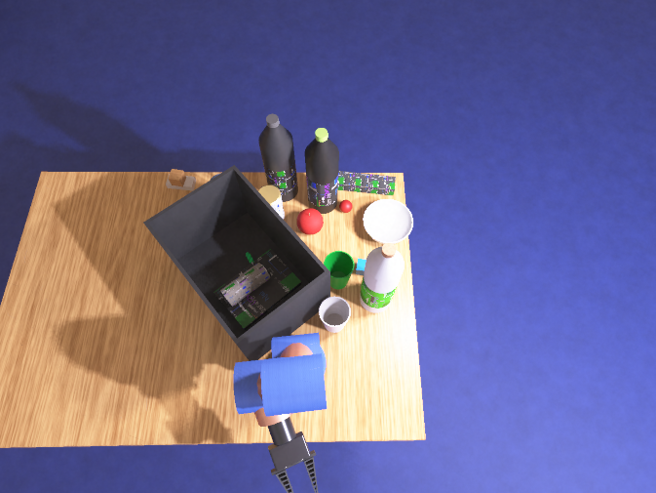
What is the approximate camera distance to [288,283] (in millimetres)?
1234

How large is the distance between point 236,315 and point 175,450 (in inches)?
30.16

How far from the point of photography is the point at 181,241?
1.236 meters

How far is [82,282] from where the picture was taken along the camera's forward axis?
1259 millimetres

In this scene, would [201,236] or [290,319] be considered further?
[201,236]

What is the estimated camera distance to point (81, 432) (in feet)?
3.584

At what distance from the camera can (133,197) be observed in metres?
1.377

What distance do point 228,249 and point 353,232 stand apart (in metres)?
0.361

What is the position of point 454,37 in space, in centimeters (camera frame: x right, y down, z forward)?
(70.9, -116.6, 254.6)

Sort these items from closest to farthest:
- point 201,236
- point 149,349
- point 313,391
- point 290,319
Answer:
point 313,391, point 290,319, point 149,349, point 201,236

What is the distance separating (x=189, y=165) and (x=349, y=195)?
108.7cm

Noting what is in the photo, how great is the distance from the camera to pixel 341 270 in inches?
49.71

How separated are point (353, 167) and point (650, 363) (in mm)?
1499

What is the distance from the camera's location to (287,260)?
1285 mm

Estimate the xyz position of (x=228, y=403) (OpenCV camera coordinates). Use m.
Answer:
(-0.246, 0.388, 1.120)

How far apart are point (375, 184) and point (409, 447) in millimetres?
973

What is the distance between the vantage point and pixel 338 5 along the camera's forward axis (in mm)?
2653

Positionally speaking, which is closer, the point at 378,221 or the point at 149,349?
the point at 149,349

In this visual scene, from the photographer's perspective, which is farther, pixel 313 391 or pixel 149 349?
pixel 149 349

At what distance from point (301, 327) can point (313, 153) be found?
0.451m

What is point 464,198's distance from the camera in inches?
82.28

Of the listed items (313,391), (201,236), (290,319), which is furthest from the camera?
(201,236)

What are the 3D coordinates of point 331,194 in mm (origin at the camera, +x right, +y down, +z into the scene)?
(11, -144, 1273)
